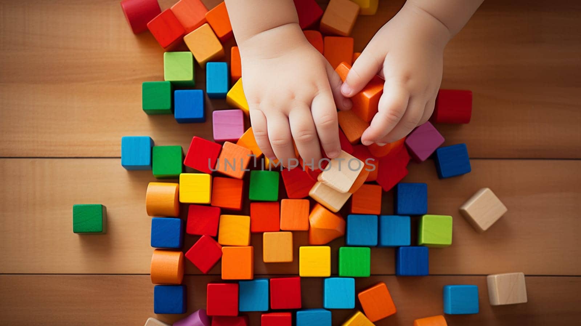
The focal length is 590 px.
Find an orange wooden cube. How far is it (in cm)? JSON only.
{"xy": [377, 302], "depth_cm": 41.4}
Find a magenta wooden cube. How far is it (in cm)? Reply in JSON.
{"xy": [423, 141], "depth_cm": 41.9}
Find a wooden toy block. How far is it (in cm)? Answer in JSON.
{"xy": [483, 210], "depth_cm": 42.2}
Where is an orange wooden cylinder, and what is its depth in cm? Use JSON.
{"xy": [162, 199], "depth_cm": 40.9}
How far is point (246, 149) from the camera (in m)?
0.409
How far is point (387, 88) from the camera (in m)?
0.361
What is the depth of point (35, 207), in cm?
42.5
